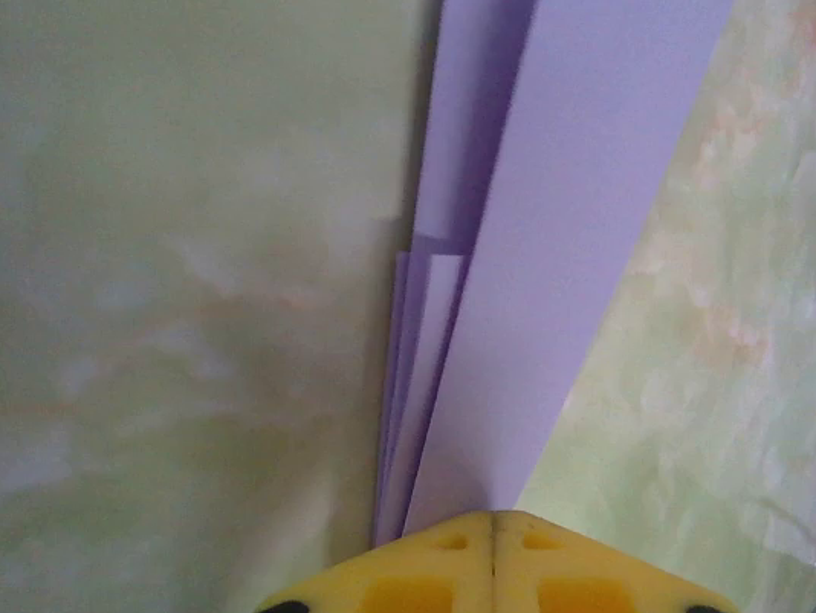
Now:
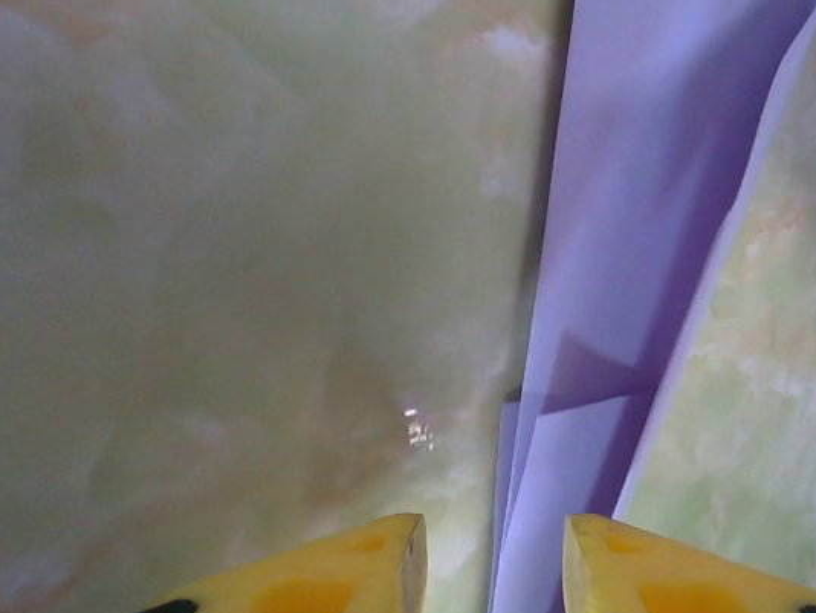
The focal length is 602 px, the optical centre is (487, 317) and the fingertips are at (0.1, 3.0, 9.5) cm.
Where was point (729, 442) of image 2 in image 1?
[681, 391]
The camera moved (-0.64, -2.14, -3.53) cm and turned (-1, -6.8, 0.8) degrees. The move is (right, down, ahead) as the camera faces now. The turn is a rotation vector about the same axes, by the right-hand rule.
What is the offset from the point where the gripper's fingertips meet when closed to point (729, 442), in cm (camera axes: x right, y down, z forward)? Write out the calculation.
Same point in image 1: (681, 391)
Lens distortion: small
Corrected for the turn = (681, 391) rotated by (1, 6.8, -0.8) degrees = (764, 380)
Parallax in y = 380 - 442 = -62 px
Pixels from centre = 380 - 317 = 63 px
Depth = (focal length * move down - pixels from centre * move ahead) / parallax = (602 * (-2.14) - 63 * (-3.53)) / (-62) = (-1288.28 - (-222.39)) / (-62) = -1065.89 / (-62) = 17.2 cm
Right of the camera = (x - centre x) * depth / focal length = (729 - 487) * 17.2 / 602 = 6.9 cm
Down from the camera = (y - centre y) * depth / focal length = (442 - 317) * 17.2 / 602 = 3.6 cm
From the fingertips = (right, down, depth) - fingertips = (6.9, 3.6, 17.2) - (0.1, 3.0, 9.5) = (6.8, 0.6, 7.7) cm
Is that point where the fingertips would close? no
